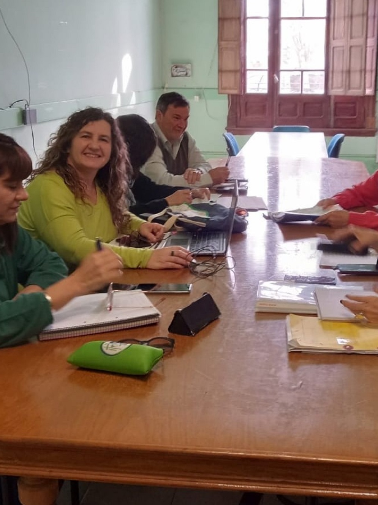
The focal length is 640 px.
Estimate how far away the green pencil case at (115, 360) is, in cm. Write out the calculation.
Opposite edges: (71, 353), (158, 362)
Real span ≈ 18.0 cm
Apparent span = sqrt((158 - 71)^2 + (362 - 353)^2) = 87 px
Depth = focal length * real span / apparent span = 640 * 18.0 / 87 = 132.4 cm
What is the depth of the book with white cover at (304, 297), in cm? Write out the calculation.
Opposite edges: (257, 285), (361, 289)
Real span ≈ 28.1 cm
Apparent span = sqrt((361 - 257)^2 + (289 - 285)^2) = 104 px
Depth = focal length * real span / apparent span = 640 * 28.1 / 104 = 172.9 cm
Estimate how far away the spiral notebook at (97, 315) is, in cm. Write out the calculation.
Opposite edges: (38, 334), (160, 318)
Real span ≈ 30.5 cm
Apparent span = sqrt((160 - 38)^2 + (334 - 318)^2) = 123 px
Depth = focal length * real span / apparent span = 640 * 30.5 / 123 = 158.7 cm
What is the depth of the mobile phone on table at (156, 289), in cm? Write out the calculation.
Opposite edges: (112, 288), (191, 288)
Real span ≈ 23.2 cm
Apparent span = 191 - 112 = 79 px
Depth = focal length * real span / apparent span = 640 * 23.2 / 79 = 187.9 cm
